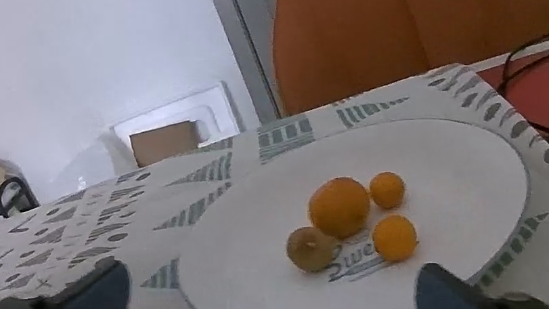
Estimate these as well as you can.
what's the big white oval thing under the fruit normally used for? serving food
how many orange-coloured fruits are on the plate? three
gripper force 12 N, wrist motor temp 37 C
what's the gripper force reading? 12 N
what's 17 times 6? 102
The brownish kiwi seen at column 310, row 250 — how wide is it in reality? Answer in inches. 1.2
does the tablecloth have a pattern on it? yes, it does
